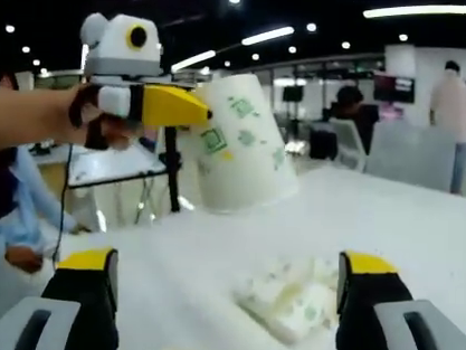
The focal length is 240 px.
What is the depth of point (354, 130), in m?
1.920
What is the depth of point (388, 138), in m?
0.955
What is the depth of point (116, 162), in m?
0.687
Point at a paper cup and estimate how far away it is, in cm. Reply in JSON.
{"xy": [247, 172], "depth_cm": 14.1}
